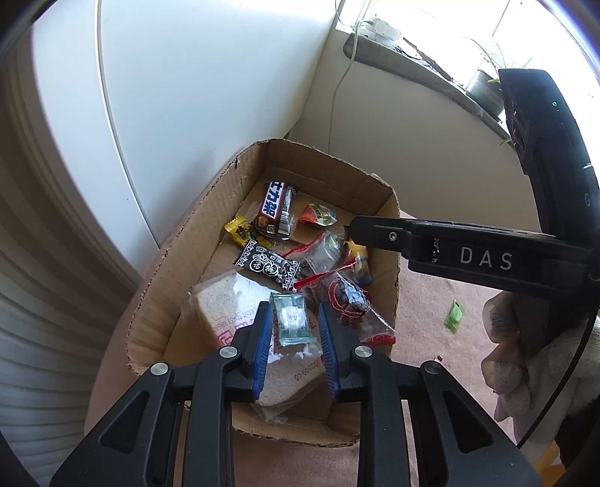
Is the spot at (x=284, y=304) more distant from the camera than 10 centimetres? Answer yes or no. yes
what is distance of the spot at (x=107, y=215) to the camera 11.4 centimetres
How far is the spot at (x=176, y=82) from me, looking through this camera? 12.4 centimetres
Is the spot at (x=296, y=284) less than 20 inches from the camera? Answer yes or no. yes
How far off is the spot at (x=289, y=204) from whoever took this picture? 24.1 centimetres
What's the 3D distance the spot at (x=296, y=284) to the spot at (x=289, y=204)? 9.8 centimetres
